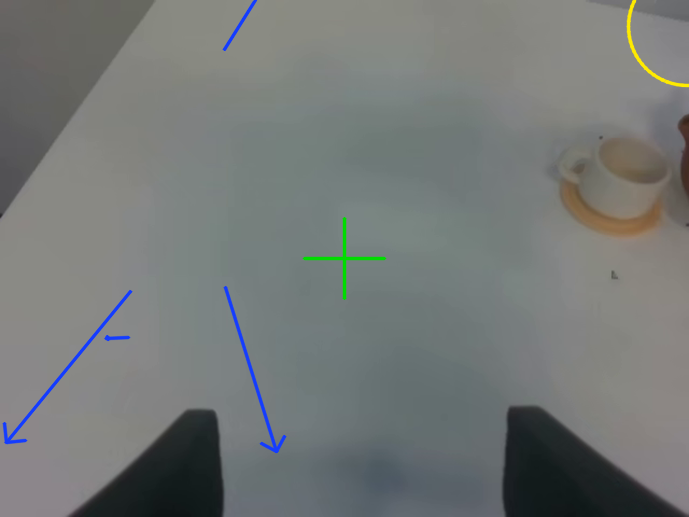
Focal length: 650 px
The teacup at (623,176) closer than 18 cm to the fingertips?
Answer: no
